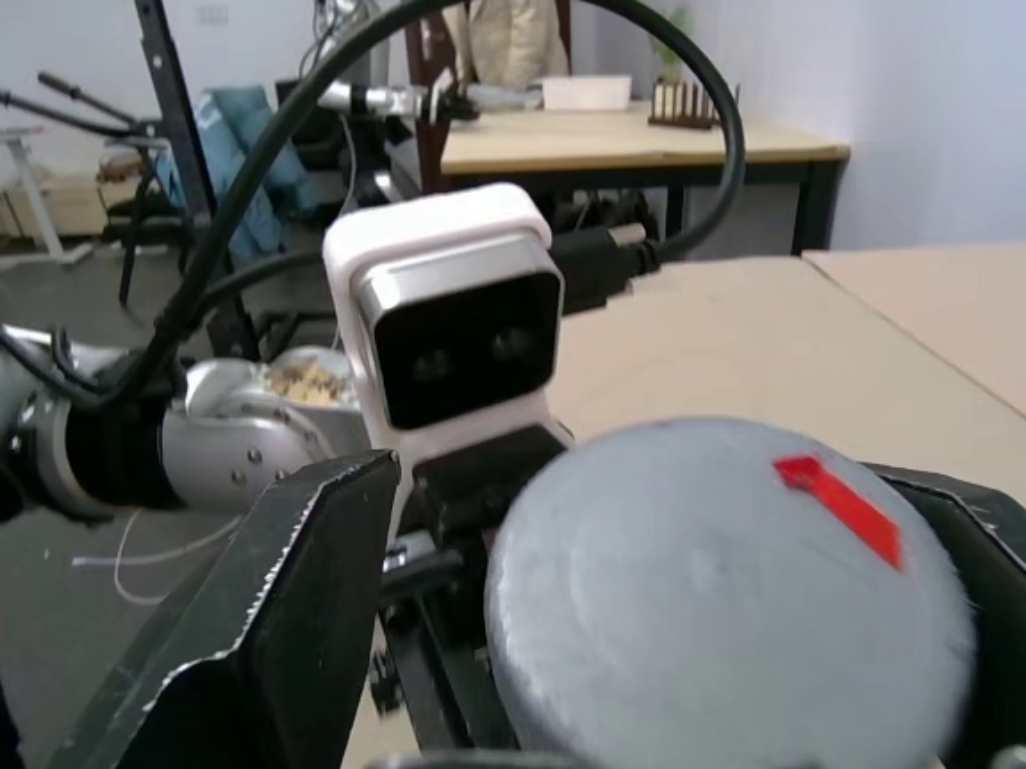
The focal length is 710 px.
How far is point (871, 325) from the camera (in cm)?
56.6
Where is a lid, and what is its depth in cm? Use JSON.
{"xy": [723, 602], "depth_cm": 6.7}
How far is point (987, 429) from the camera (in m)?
0.414
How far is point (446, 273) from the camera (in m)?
0.139
